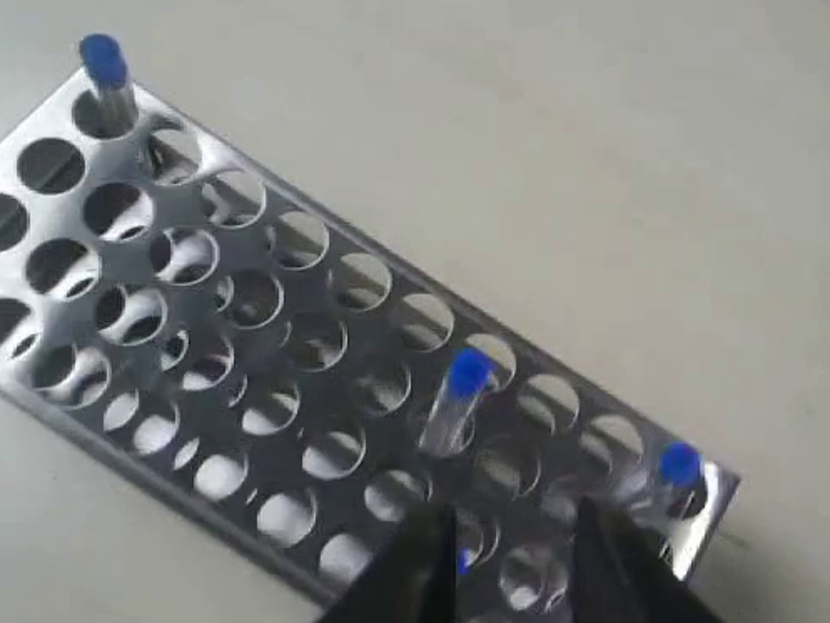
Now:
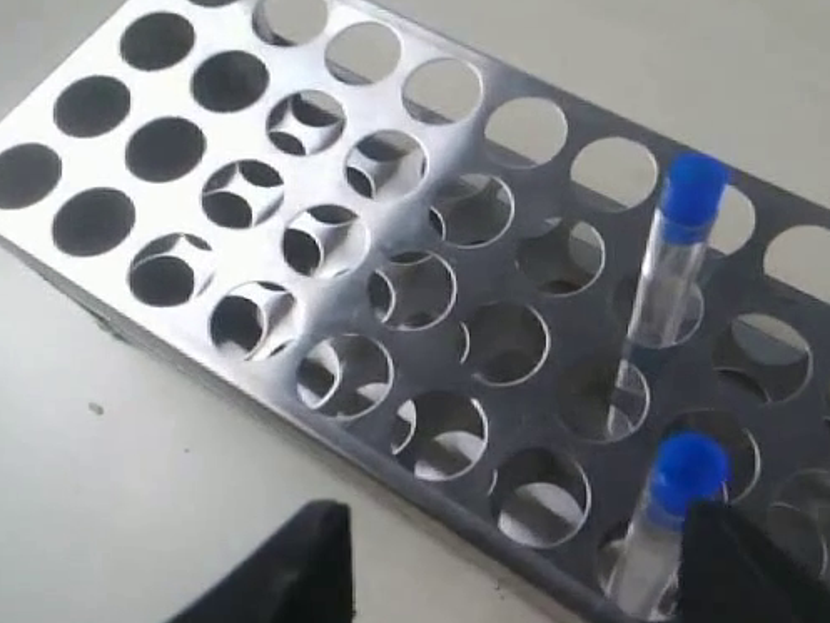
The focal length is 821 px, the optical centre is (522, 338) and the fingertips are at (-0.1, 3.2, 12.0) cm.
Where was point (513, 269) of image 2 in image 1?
[343, 390]
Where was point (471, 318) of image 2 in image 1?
[308, 423]
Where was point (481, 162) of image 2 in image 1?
[324, 303]
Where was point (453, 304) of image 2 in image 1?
[296, 415]
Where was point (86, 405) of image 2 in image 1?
out of view
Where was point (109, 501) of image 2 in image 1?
out of view
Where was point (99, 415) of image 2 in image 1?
out of view
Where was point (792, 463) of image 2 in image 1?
[518, 540]
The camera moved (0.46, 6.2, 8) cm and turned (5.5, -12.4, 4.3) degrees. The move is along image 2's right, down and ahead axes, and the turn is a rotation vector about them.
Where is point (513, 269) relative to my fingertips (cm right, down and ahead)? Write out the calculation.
Match in image 1: (343, 390)
Lens distortion: small
Without the rotation = (343, 390) rotated by (-5.5, 12.4, -4.3) degrees = (530, 475)
Disparity in y = 475 − 269 = 206 px
Pixels from centre = 475 − 338 = 137 px
Depth = (focal length × move down − pixels from centre × move ahead) / disparity = (821 × 6.2 − 137 × 8) / 206 = (5090.2 − 1096) / 206 = 3994.2 / 206 = 19.4 cm
Right of the camera = (x − centre x) × depth / focal length = (513 − 522) × 19.4 / 821 = -0.2 cm
Down from the camera = (y − centre y) × depth / focal length = (269 − 338) × 19.4 / 821 = -1.6 cm
Offset = (right, down, depth) − fingertips = (-0.2, -1.6, 19.4) − (-0.1, 3.2, 12.0) = (-0.1, -4.8, 7.4) cm
Would the fingertips close on that exact spot? no
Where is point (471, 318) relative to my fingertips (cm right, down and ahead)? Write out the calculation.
Match in image 1: (308, 423)
Lens distortion: small
Without the rotation = (308, 423) rotated by (-5.5, 12.4, -4.3) degrees = (498, 509)
Disparity in y = 509 − 318 = 191 px
Pixels from centre = 509 − 338 = 171 px
Depth = (focal length × move down − pixels from centre × move ahead) / disparity = (821 × 6.2 − 171 × 8) / 191 = (5090.2 − 1368) / 191 = 3722.2 / 191 = 19.5 cm
Right of the camera = (x − centre x) × depth / focal length = (471 − 522) × 19.5 / 821 = -1.2 cm
Down from the camera = (y − centre y) × depth / focal length = (318 − 338) × 19.5 / 821 = -0.5 cm
Offset = (right, down, depth) − fingertips = (-1.2, -0.5, 19.5) − (-0.1, 3.2, 12.0) = (-1.1, -3.7, 7.5) cm
Would the fingertips close on that exact spot? no
